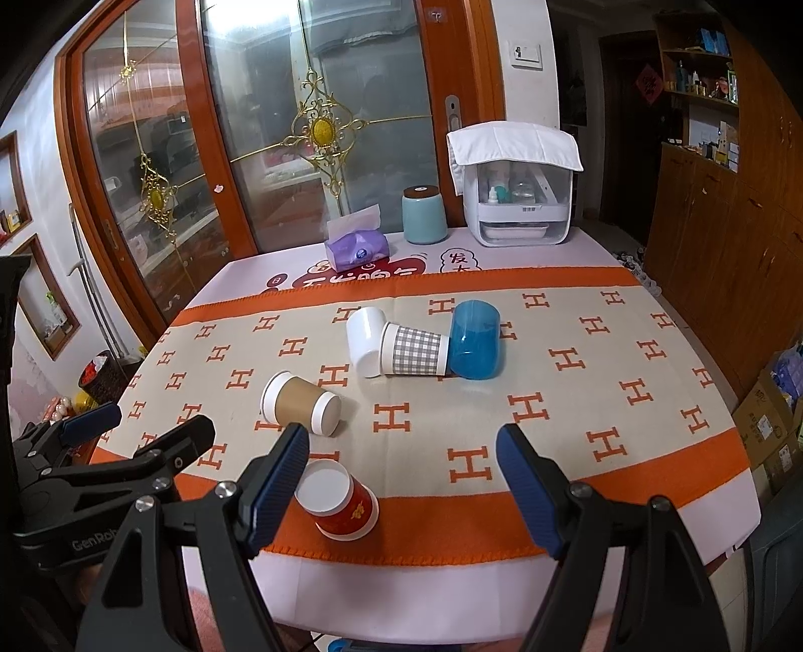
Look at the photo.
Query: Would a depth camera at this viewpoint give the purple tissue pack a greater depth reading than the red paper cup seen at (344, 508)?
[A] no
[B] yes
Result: B
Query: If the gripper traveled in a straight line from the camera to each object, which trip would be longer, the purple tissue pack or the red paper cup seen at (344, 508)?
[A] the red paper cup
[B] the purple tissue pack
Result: B
